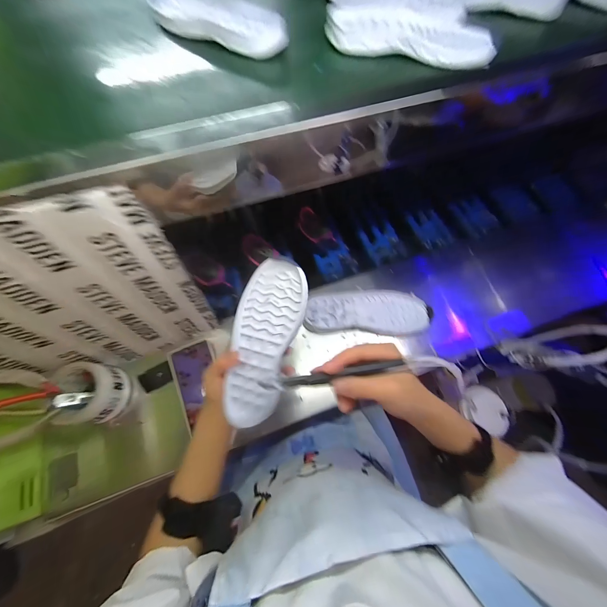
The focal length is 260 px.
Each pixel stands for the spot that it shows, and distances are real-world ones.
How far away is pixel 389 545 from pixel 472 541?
68mm

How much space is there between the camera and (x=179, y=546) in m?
0.308

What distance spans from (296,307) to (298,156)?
0.702 meters

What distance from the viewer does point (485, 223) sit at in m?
0.741

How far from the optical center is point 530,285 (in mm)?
1229

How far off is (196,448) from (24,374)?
0.325 m

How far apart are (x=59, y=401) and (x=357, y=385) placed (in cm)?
48.5

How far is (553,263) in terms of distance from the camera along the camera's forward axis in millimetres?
1076

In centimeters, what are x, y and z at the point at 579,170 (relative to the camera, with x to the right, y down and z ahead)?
(84.6, -40.7, 79.8)

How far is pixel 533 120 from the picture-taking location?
92.9 centimetres

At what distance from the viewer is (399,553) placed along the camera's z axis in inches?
8.50

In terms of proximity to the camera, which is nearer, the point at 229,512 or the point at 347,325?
the point at 229,512

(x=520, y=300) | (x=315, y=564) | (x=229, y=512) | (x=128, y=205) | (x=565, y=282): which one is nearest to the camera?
(x=315, y=564)

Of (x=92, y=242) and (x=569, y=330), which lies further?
(x=569, y=330)

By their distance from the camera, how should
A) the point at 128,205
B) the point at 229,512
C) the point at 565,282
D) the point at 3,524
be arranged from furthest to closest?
1. the point at 565,282
2. the point at 3,524
3. the point at 229,512
4. the point at 128,205

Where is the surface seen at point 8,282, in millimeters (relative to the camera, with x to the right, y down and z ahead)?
(-344, -25, 304)

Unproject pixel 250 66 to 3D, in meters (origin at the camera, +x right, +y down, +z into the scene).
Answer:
(-0.070, -0.313, 0.343)

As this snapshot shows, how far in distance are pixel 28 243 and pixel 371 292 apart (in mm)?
541

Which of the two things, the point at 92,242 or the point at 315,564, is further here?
the point at 92,242

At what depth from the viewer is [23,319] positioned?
1.172 feet

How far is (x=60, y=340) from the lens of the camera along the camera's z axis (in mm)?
412

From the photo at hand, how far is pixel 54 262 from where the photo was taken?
0.303 m

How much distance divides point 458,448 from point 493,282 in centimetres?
137.6
